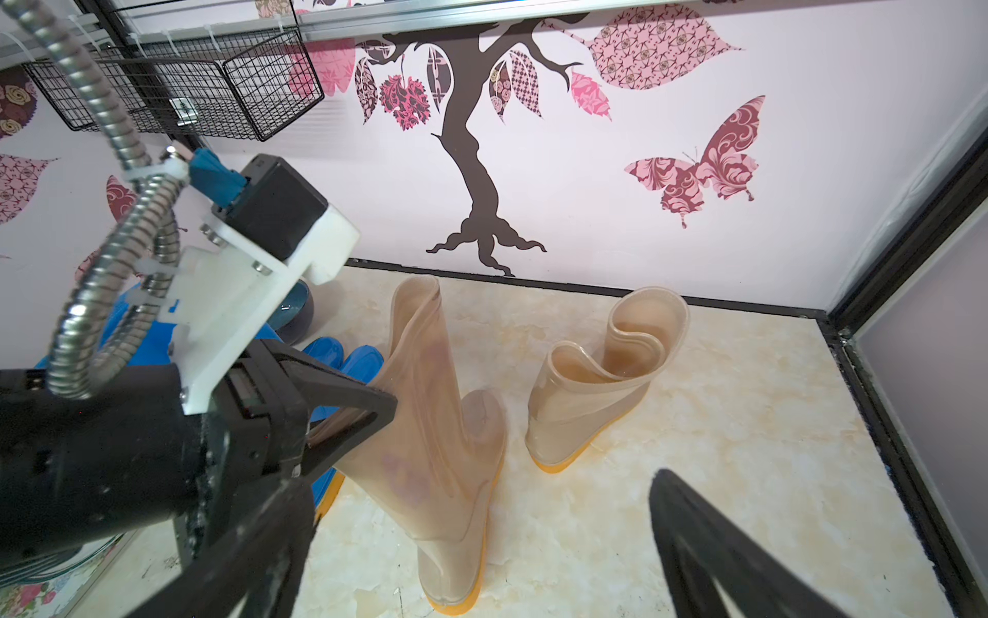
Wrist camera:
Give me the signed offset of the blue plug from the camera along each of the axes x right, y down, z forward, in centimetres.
(-9.6, -4.0, 12.4)
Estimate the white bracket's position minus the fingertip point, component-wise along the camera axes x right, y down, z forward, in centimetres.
(-9.5, -5.7, 4.1)
